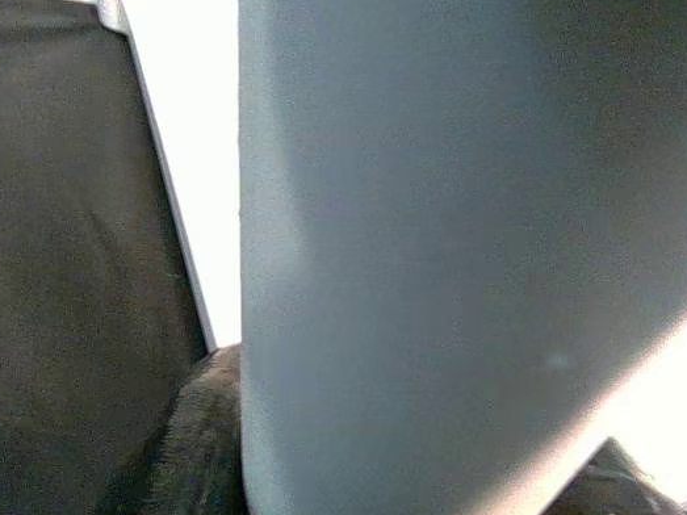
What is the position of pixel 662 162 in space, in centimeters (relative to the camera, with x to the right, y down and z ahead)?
(2.7, -0.8, 4.6)

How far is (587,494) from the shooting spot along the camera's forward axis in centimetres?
6.3

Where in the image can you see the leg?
[447, 260]

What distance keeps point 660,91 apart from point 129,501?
0.065 metres

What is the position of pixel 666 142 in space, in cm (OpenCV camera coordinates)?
(2.7, -0.9, 4.5)

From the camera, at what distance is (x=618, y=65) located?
4.4 centimetres

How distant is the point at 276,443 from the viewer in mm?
61

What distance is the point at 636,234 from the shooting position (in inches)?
1.95

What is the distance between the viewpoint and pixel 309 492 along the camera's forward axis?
6.1cm

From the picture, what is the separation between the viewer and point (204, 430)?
6.4 centimetres

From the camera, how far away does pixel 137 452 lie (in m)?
0.062

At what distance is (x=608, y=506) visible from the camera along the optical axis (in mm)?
62
